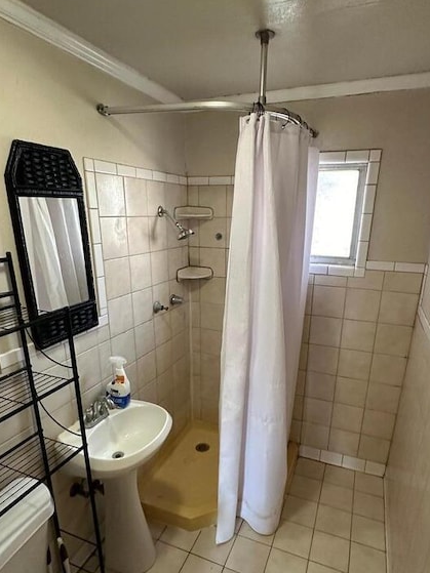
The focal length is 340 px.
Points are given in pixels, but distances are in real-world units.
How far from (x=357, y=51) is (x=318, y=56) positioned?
0.16 m

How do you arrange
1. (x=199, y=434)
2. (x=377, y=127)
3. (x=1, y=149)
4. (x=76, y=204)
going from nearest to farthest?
1. (x=1, y=149)
2. (x=76, y=204)
3. (x=377, y=127)
4. (x=199, y=434)

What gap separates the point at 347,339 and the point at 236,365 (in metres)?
0.88

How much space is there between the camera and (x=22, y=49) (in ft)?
4.15

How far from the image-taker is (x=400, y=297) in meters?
1.86

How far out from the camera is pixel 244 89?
6.55 feet

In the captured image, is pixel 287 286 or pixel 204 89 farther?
pixel 204 89

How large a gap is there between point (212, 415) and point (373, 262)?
5.07ft

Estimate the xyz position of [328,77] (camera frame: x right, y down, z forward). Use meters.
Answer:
(0.57, -1.01, 1.78)

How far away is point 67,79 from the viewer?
4.70 feet

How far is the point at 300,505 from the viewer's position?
1845 millimetres

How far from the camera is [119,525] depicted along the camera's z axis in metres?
1.46

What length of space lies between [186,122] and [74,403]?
68.3 inches

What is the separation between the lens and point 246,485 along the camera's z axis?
5.48ft

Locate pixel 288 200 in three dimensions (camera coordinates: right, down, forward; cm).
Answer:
(33, -37, 154)

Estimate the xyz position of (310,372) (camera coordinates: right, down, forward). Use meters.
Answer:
(0.62, 0.58, 2.13)

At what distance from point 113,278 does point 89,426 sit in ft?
2.29

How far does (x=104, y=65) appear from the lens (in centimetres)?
157

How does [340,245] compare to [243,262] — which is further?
[340,245]

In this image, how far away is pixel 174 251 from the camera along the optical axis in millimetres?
2174

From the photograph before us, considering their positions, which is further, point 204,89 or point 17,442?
point 204,89

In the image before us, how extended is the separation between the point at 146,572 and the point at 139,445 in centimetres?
62

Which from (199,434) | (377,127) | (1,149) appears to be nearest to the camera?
(1,149)
